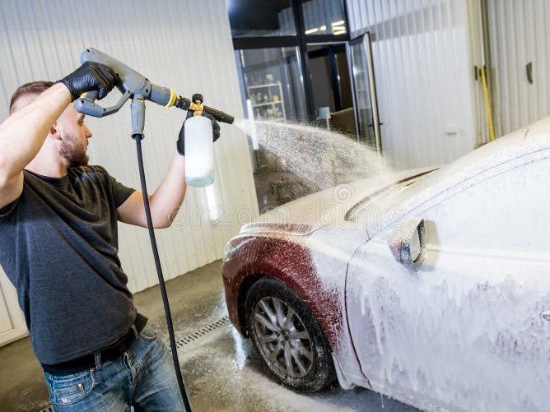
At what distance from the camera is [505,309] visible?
5.35 ft

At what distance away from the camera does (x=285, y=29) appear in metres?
6.82

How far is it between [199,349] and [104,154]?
2334 mm

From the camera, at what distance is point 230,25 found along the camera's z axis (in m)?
6.13

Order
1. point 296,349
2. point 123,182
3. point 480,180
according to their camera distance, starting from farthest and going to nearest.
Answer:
point 123,182, point 296,349, point 480,180

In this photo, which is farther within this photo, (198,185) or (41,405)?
(41,405)

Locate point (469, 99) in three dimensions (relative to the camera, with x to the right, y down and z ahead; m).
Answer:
(2.78, -1.53, 6.32)

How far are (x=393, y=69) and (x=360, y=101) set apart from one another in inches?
32.5

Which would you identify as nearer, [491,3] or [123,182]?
[123,182]

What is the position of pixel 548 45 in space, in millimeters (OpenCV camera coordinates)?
(3794, -2225, 6088)

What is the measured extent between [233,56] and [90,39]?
1635mm

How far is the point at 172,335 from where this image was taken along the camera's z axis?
161 cm

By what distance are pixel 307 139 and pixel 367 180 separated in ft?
11.5

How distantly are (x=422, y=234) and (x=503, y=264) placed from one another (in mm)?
338

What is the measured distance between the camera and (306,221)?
2.58 metres

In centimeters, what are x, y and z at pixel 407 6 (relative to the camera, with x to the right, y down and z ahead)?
(198, -300, 666)

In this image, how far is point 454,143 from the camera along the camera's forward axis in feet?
21.8

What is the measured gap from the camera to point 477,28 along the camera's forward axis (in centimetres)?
639

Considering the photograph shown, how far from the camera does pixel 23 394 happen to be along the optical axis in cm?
333

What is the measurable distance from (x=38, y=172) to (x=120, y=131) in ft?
11.0

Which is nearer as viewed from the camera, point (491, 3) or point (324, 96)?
point (491, 3)

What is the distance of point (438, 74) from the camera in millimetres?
6552

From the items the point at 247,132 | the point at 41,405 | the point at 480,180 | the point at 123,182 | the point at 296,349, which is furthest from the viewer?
the point at 247,132
